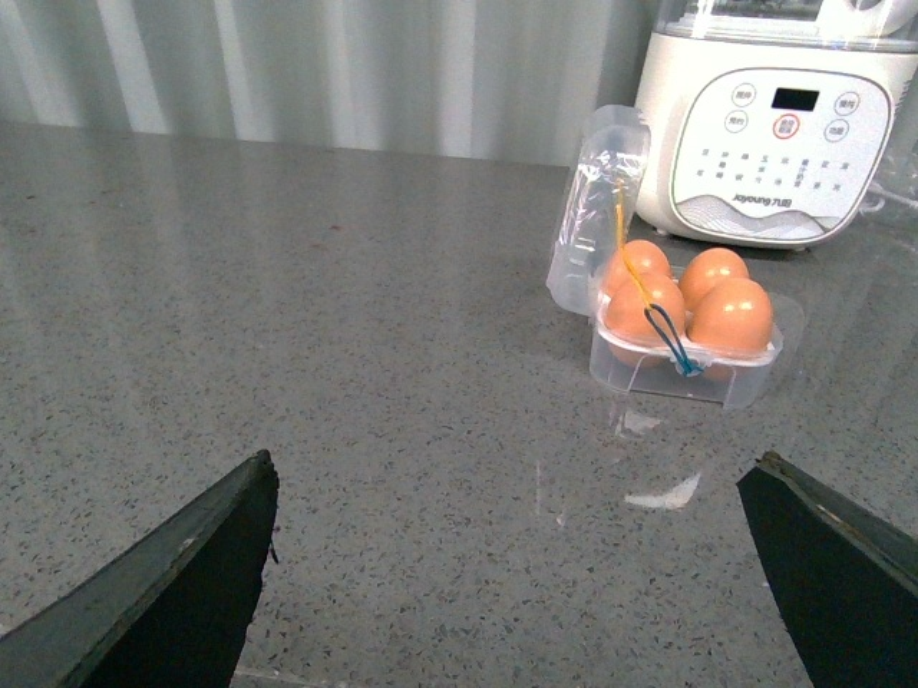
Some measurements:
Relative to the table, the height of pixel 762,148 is 3.8 inches.
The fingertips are 4.6 inches off the table.
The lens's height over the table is 7.5 inches.
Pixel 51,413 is 0.0 inches above the table.
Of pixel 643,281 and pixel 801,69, pixel 643,281 is lower.
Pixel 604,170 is 4.8 inches above the table.
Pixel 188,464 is 0.0 inches above the table.
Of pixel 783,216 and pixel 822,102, pixel 783,216 is lower.
